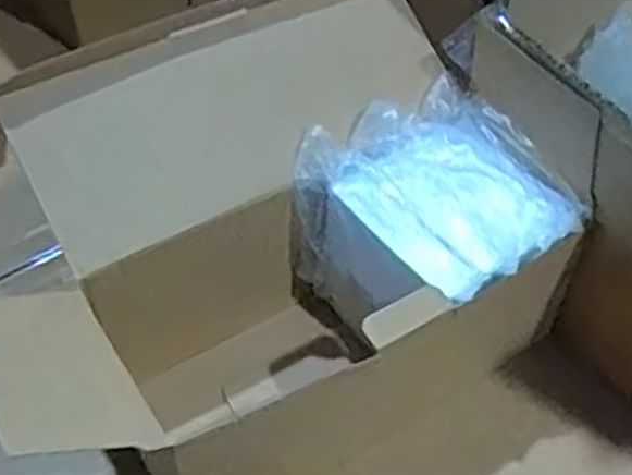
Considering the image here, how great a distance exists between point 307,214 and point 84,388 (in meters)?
0.139

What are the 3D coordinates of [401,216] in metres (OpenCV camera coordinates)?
(0.039, -0.010, 0.388)

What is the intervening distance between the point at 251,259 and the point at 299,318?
0.065m

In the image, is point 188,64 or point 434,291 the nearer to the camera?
point 434,291

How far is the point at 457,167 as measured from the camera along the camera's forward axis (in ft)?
1.306

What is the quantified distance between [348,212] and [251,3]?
0.113 m

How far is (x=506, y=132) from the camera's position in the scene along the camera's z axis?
0.407 meters

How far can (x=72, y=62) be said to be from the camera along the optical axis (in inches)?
14.85

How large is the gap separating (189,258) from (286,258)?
0.059m

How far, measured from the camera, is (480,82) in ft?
1.385

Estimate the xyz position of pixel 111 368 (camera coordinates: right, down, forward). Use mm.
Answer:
(-77, 49, 326)

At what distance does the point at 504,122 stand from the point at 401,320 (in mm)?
118

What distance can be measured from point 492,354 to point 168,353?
0.166 meters

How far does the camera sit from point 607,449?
1.381ft

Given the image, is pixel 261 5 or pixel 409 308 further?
pixel 261 5

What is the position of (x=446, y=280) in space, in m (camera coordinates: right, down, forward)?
(0.056, 0.018, 0.367)

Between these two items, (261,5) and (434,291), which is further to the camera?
(261,5)

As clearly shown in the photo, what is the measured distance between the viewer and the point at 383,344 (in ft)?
1.152

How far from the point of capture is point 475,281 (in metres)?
0.367

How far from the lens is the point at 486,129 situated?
16.42 inches

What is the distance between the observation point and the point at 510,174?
402 mm
